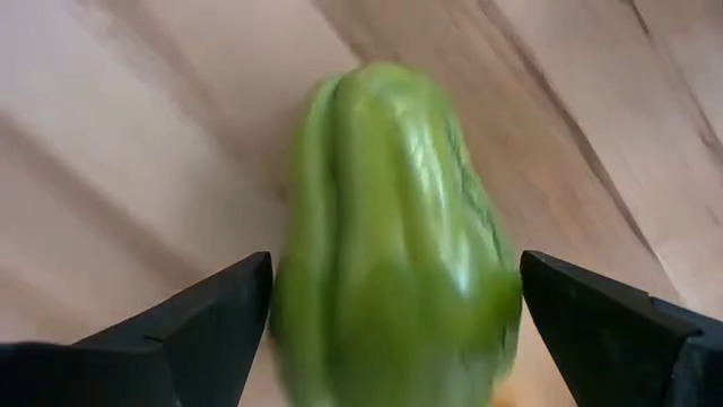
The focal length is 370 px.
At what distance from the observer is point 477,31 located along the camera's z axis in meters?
0.111

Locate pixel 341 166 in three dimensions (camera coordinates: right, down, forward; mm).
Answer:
(-6, -9, 87)

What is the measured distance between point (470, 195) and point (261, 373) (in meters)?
0.118

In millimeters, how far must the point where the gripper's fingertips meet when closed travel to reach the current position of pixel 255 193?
55

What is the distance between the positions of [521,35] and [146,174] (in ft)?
0.414

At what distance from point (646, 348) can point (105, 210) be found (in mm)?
150

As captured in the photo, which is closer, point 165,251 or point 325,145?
point 325,145

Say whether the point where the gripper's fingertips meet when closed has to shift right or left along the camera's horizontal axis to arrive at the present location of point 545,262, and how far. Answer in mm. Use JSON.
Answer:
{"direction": "right", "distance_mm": 36}

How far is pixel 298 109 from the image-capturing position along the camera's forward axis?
0.115 meters

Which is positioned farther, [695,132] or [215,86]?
[695,132]

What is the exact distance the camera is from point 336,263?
87 millimetres

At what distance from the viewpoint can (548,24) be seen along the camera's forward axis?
4.41 inches

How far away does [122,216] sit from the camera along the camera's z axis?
122 mm

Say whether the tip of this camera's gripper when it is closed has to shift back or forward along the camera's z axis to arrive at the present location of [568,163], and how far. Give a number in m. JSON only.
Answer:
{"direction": "forward", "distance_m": 0.022}

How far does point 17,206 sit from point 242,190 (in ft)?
0.234

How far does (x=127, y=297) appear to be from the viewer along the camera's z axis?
0.134m

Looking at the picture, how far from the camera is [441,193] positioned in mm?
86

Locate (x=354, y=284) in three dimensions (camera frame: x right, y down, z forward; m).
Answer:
(-0.003, 0.018, 0.083)

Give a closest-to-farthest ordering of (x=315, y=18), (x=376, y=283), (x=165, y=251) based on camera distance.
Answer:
1. (x=376, y=283)
2. (x=315, y=18)
3. (x=165, y=251)

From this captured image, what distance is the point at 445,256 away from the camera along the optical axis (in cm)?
8.3

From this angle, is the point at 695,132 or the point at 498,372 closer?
the point at 498,372

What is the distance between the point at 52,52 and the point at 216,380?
0.101 m

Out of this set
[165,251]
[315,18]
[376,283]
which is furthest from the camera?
[165,251]

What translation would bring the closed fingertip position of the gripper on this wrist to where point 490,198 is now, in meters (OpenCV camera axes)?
(0.034, -0.021, 0.024)

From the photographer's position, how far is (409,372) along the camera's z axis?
0.270ft

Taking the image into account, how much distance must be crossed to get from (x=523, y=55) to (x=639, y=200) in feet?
0.248

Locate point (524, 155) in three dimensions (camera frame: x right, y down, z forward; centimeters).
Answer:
(5.5, -1.7, 12.8)
